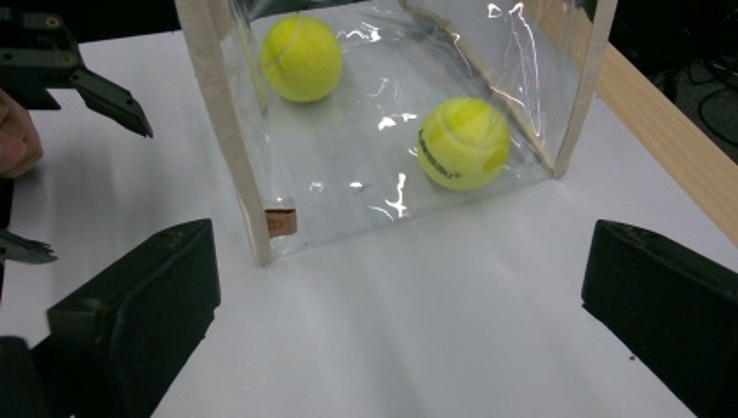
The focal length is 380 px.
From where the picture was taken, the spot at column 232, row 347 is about 230 mm away.
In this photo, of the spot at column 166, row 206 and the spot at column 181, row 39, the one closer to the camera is the spot at column 166, row 206.
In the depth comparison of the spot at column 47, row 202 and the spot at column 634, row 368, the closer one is the spot at column 634, row 368.
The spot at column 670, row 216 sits 295 mm from the camera.
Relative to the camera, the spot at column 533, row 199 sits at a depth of 296 mm.
